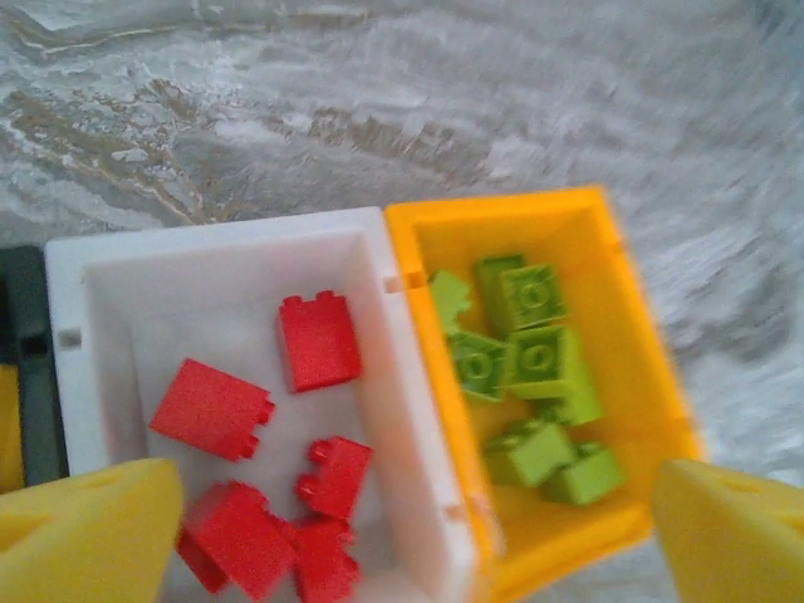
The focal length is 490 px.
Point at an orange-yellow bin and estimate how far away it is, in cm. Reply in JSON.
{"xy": [565, 229], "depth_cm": 26.1}
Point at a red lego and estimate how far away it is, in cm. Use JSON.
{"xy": [210, 411], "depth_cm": 20.3}
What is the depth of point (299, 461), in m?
0.238
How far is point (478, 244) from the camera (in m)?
0.247
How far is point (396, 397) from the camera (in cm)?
19.7
